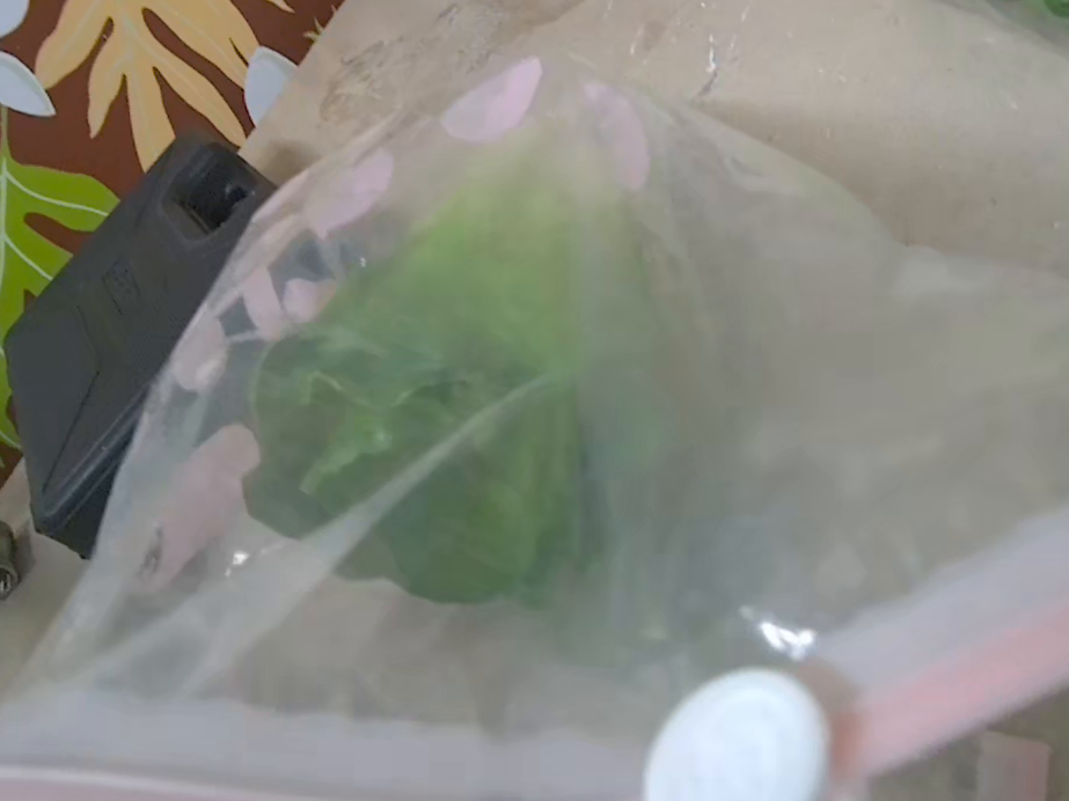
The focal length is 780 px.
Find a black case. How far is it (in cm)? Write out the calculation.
Position in the image: (94, 336)
Opposite edges: (29, 484), (202, 138)
Size in the image = √((202 - 29)² + (484 - 138)²) = 387 px
Actual size ≈ 21.9 cm
Distance from the camera = focal length × actual size / size in the image = 780 × 21.9 / 387 = 44.1 cm
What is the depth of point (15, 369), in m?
0.462
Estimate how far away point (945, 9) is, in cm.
31.2
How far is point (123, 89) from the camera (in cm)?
61.2
